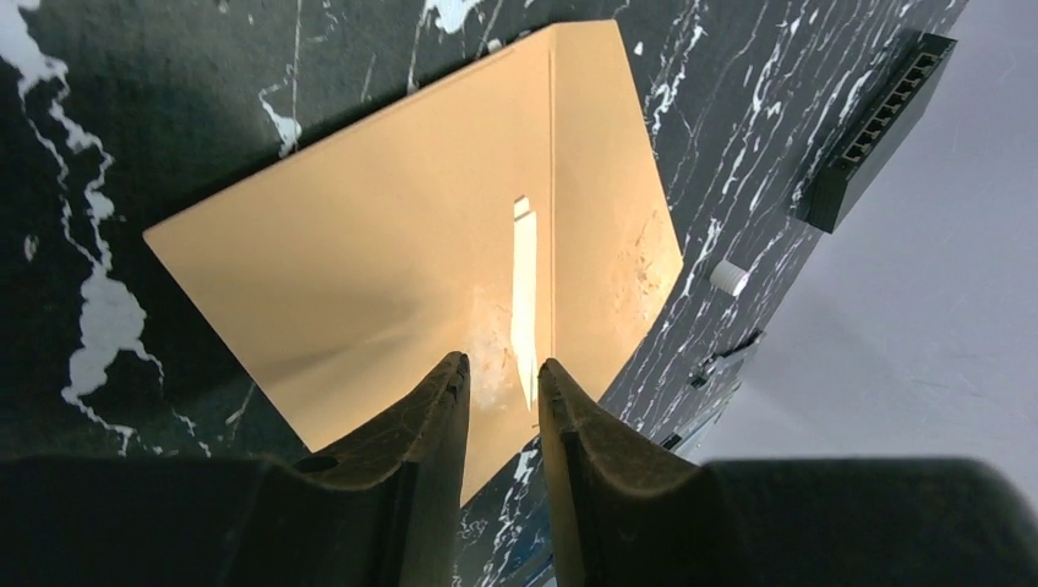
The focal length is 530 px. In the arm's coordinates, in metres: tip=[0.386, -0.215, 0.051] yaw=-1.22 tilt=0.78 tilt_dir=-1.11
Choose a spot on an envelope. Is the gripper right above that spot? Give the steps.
Envelope: pixel (463, 229)
Going straight down, the gripper lands at: (432, 304)
Error right in the image ≈ 0.015 m
Error up in the image ≈ 0.021 m
Image right, in the arm's axes = (cos(yaw), sin(yaw)) = (cos(-1.22), sin(-1.22)) = (0.344, -0.939)
Image up, in the arm's axes = (-sin(yaw), cos(yaw)) = (0.939, 0.344)
Move = error right * image right + error up * image up = 0.015 * (0.344, -0.939) + 0.021 * (0.939, 0.344) = (0.025, -0.007) m
New position = tip + move = (0.386, -0.215) + (0.025, -0.007) = (0.411, -0.222) m
Length of the move = sqrt(0.025^2 + (-0.007)^2) = 0.026 m
Lined up (within 0.02 m)? 0.026 >= 0.02, so no
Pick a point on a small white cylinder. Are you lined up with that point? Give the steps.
Small white cylinder: pixel (730, 278)
Going straight down, the gripper lands at: (432, 304)
Error right in the image ≈ 0.243 m
Error up in the image ≈ -0.142 m, after correcting for the viewing angle (in raw pixels, the point is above the landing spot)
Image right, in the arm's axes = (cos(yaw), sin(yaw)) = (cos(-1.22), sin(-1.22)) = (0.344, -0.939)
Image up, in the arm's axes = (-sin(yaw), cos(yaw)) = (0.939, 0.344)
Move = error right * image right + error up * image up = 0.243 * (0.344, -0.939) + (-0.142) * (0.939, 0.344) = (-0.050, -0.277) m
New position = tip + move = (0.386, -0.215) + (-0.050, -0.277) = (0.336, -0.492) m
Length of the move = sqrt((-0.050)^2 + (-0.277)^2) = 0.281 m
Lined up (within 0.02 m)? 0.281 >= 0.02, so no
